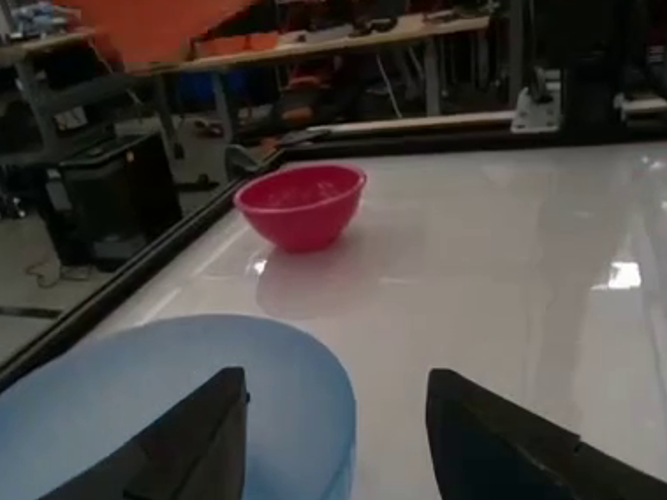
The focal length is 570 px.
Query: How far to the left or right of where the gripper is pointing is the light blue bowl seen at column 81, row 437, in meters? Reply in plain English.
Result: The lateral move that lines the hand up with the light blue bowl seen at column 81, row 437 is 0.116 meters to the left.
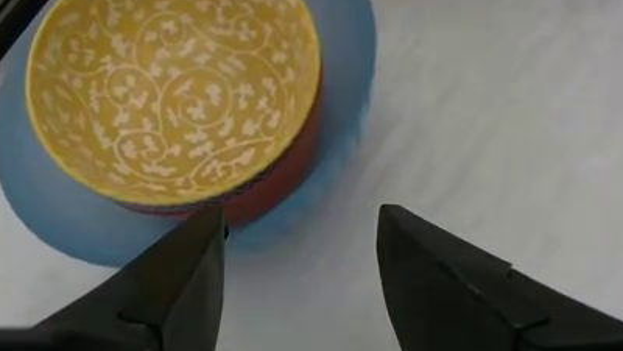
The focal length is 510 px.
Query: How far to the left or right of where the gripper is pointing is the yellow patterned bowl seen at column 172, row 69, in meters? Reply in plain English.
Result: The lateral move that lines the hand up with the yellow patterned bowl seen at column 172, row 69 is 0.050 meters to the left.
